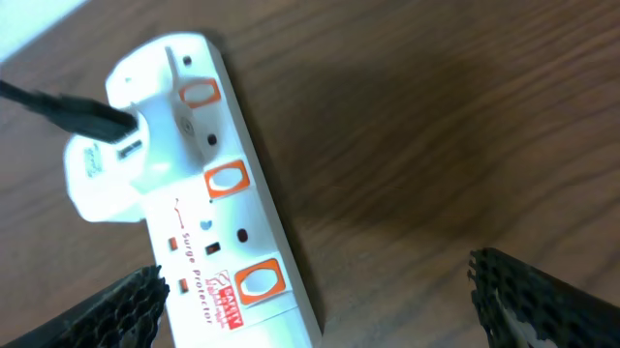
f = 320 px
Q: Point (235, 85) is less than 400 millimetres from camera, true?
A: Yes.
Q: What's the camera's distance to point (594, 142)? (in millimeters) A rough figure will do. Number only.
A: 139
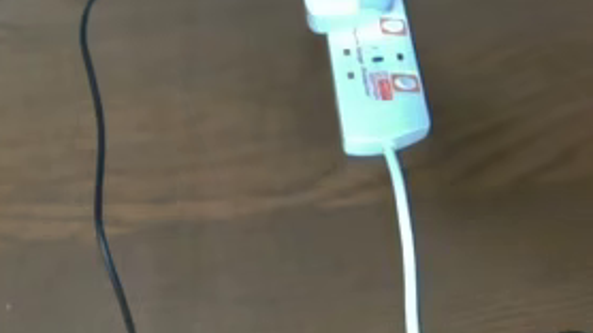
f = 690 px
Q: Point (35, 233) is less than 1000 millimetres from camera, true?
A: Yes.
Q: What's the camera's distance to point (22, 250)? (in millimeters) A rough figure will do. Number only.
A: 526
